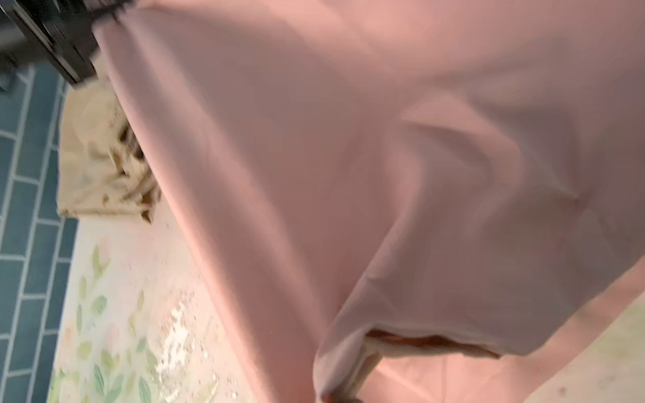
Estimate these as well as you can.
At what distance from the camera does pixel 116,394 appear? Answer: ~0.458m
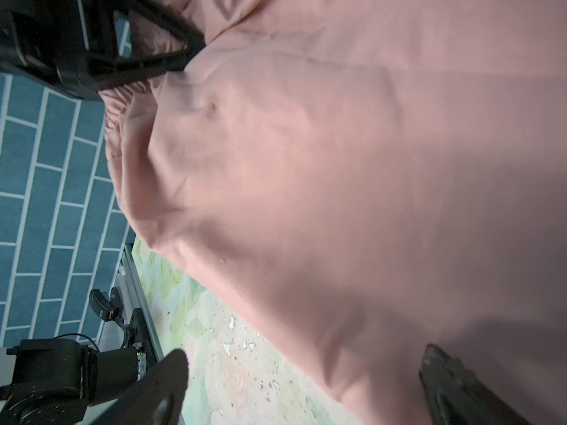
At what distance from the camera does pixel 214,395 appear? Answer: ~0.246m
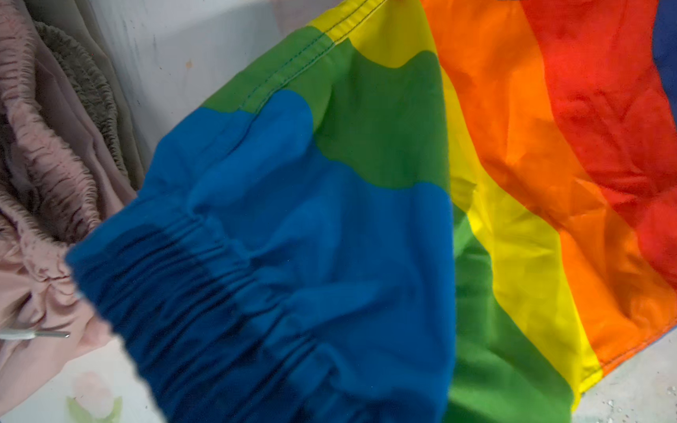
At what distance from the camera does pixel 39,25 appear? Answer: ~0.202m
